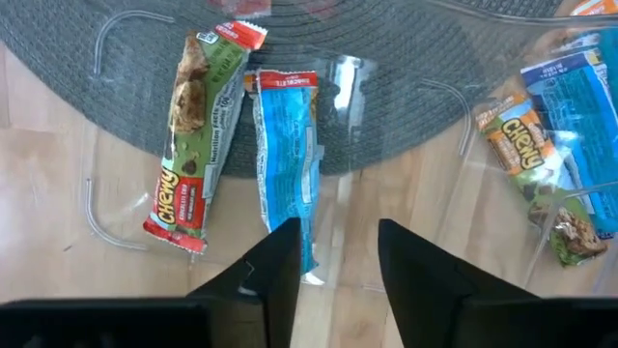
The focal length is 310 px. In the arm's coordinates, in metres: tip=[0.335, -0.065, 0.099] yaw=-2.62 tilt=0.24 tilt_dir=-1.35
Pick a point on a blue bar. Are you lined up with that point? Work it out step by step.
Blue bar: at (288, 164)
Where the gripper would land: (321, 196)
Gap right in the picture ≈ -0.018 m
Gap up in the picture ≈ 0.019 m
Picture right, in the arm's axes = (cos(yaw), sin(yaw)) = (cos(-2.62), sin(-2.62)) = (-0.867, -0.498)
Picture up, in the arm's axes = (-sin(yaw), cos(yaw)) = (0.498, -0.867)
Move = gap right × picture right + gap up × picture up = -0.018 × (-0.867, -0.498) + 0.019 × (0.498, -0.867) = (0.025, -0.008) m
Target = tip + move = (0.335, -0.065) + (0.025, -0.008) = (0.360, -0.073) m
Distance to move = √(0.025² + (-0.008)²) = 0.026 m
Lined up (within 0.02 m)? 0.026 ≥ 0.02, so no
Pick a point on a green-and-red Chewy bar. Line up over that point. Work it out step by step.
Green-and-red Chewy bar: at (198, 136)
Where the gripper would land: (321, 196)
Gap right in the picture ≈ -0.065 m
Gap up in the picture ≈ 0.034 m
Picture right, in the arm's axes = (cos(yaw), sin(yaw)) = (cos(-2.62), sin(-2.62)) = (-0.867, -0.498)
Picture up, in the arm's axes = (-sin(yaw), cos(yaw)) = (0.498, -0.867)
Move = gap right × picture right + gap up × picture up = -0.065 × (-0.867, -0.498) + 0.034 × (0.498, -0.867) = (0.073, 0.003) m
Target = tip + move = (0.335, -0.065) + (0.073, 0.003) = (0.408, -0.062) m
Distance to move = √(0.073² + 0.003²) = 0.073 m
Lined up already (within 0.02 m)? 0.073 ≥ 0.02, so no
